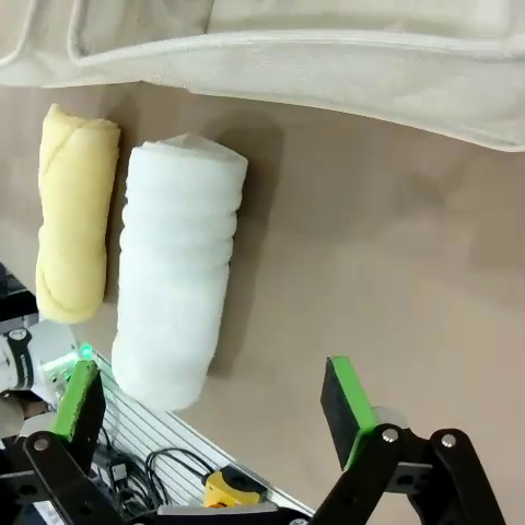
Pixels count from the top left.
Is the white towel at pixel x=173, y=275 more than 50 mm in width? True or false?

True

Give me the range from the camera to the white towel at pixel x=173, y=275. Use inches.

About 10.6 in

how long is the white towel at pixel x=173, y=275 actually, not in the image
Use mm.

About 221 mm

